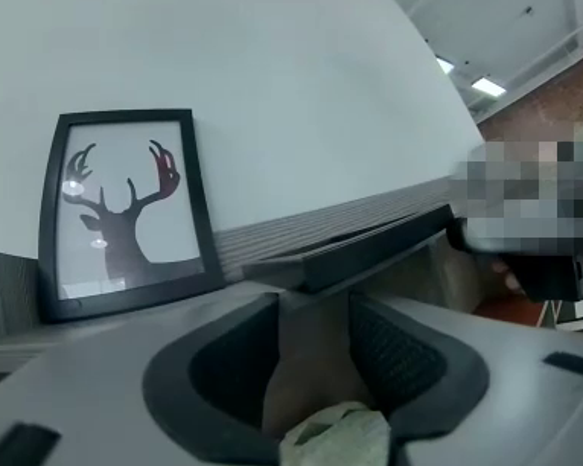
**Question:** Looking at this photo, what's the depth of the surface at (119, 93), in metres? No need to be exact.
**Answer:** 0.22m.

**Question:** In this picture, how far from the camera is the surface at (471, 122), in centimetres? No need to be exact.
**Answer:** 53cm.

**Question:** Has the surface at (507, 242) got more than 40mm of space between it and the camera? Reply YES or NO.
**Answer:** YES.

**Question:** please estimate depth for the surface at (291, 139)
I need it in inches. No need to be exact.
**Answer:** 11in.

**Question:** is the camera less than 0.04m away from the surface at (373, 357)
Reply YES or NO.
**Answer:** NO.

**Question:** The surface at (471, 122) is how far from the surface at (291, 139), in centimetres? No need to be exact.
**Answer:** 64cm.

